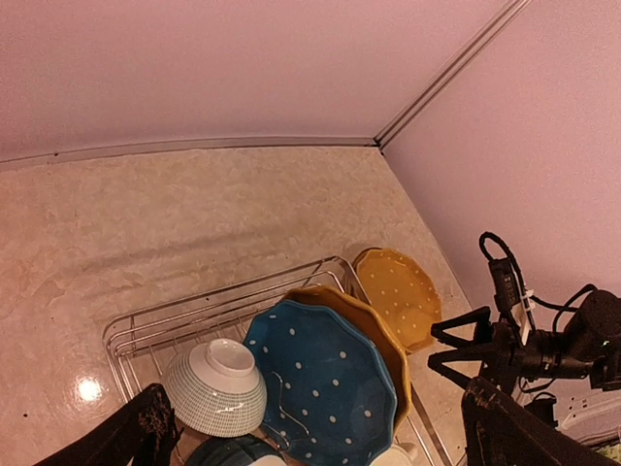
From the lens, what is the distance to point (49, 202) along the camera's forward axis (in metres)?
0.366

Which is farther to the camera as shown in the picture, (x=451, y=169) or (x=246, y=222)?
(x=451, y=169)

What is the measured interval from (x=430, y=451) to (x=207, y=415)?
416 millimetres

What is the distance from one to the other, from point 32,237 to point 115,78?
0.236 metres

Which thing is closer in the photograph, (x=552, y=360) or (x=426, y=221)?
(x=552, y=360)

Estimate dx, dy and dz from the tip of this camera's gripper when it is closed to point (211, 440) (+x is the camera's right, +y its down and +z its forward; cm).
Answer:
(-9.2, 13.6, 16.8)

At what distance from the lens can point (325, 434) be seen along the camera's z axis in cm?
31.1

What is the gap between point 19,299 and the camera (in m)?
0.291

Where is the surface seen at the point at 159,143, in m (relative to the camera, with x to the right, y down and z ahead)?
(-0.254, -0.151, 0.522)

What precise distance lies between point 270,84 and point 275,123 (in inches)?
4.62

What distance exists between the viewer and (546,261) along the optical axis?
25.84 inches

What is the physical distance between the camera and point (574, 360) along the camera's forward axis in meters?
0.287

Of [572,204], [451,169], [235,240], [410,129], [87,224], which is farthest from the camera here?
[410,129]

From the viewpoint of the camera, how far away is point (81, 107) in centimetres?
38.4

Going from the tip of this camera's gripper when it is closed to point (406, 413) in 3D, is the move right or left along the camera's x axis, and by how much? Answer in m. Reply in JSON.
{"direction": "right", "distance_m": 0.084}

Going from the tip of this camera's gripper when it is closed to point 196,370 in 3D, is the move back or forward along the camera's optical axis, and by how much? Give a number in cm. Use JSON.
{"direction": "forward", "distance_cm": 18.6}

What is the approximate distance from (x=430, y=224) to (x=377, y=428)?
26.93 inches

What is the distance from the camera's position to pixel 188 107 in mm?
503

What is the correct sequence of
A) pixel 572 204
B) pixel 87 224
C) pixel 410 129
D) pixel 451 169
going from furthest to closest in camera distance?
pixel 410 129
pixel 451 169
pixel 572 204
pixel 87 224

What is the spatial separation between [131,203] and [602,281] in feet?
2.987

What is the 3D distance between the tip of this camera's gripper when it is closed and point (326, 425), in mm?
260

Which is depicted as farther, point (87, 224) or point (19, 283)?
point (87, 224)

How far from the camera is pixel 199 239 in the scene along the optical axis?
1.540 feet

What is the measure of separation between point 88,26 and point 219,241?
1.128 ft

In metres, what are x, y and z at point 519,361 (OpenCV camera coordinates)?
(0.224, 0.138, 0.304)

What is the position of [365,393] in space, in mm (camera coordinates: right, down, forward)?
(49, 146, 288)

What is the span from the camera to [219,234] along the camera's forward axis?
0.491 meters
